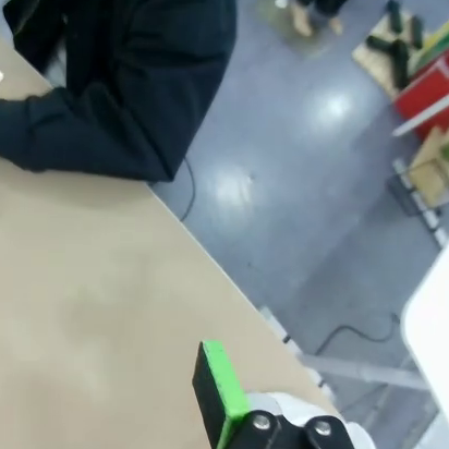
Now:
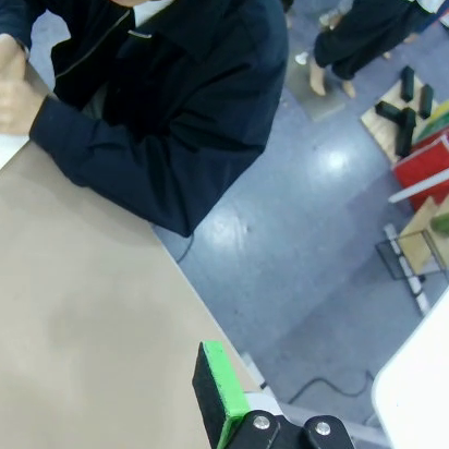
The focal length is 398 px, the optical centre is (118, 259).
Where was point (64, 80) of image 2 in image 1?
[21, 38]
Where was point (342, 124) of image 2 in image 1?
[334, 63]
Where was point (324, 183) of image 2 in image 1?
[323, 123]
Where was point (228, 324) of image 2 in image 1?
[242, 278]
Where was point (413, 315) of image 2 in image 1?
[432, 250]
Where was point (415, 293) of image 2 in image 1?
[432, 228]
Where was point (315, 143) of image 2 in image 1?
[309, 83]
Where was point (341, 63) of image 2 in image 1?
[323, 0]
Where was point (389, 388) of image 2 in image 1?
[420, 319]
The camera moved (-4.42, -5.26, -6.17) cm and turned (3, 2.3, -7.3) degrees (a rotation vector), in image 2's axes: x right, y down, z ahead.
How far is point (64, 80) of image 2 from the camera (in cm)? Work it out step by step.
Same point in image 1: (21, 38)
Lens distortion: too large to triangulate
Depth by eye ≈ 71.8 cm
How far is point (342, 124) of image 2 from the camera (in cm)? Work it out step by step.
Same point in image 1: (334, 63)
Lens distortion: too large to triangulate
Depth by eye ≈ 170.2 cm
